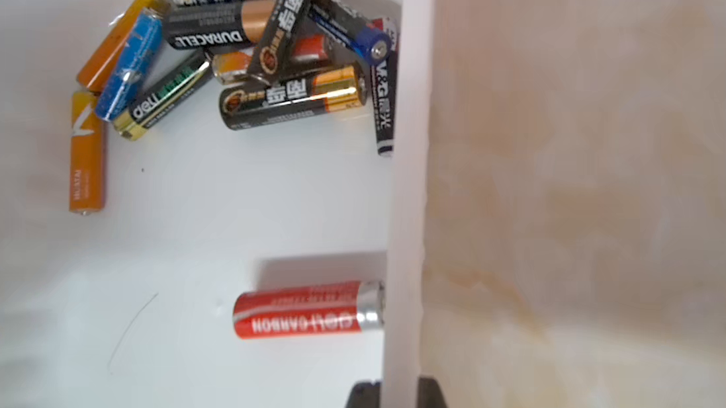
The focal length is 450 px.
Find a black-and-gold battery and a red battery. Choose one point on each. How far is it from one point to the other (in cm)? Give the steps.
Black-and-gold battery: at (326, 91), depth ≈ 14.4 cm
Red battery: at (343, 306), depth ≈ 13.6 cm
Offset across the image ≈ 6.3 cm
Depth offset = 14.4 - 13.6 = 0.8 cm
Total distance = √(offset across the image² + depth offset²) = √(6.3² + 0.8²) = 6.4 cm
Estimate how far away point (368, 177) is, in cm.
15.0
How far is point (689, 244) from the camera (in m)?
0.13
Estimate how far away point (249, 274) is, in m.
0.15
